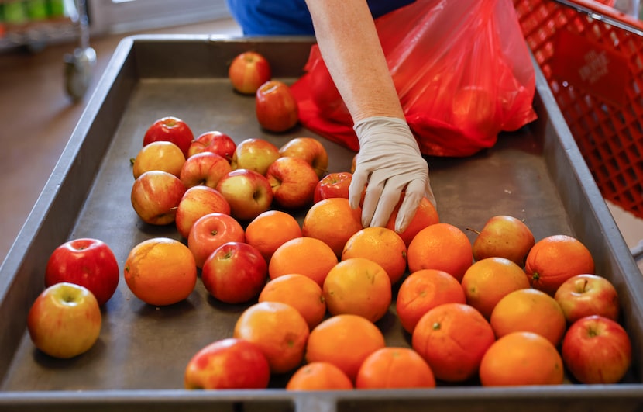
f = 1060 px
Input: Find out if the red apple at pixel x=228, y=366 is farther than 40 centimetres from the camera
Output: yes
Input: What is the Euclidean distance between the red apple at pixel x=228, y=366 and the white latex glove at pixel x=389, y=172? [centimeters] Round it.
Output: 37 centimetres
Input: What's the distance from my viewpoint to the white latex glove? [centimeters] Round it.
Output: 123 centimetres
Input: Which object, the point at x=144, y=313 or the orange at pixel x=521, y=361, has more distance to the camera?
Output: the point at x=144, y=313
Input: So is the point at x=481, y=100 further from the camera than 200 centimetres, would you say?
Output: no
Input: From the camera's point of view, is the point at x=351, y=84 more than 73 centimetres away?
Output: yes
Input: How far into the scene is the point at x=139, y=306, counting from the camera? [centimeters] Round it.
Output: 114 centimetres
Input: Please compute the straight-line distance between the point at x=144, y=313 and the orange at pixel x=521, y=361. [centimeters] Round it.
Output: 40 centimetres
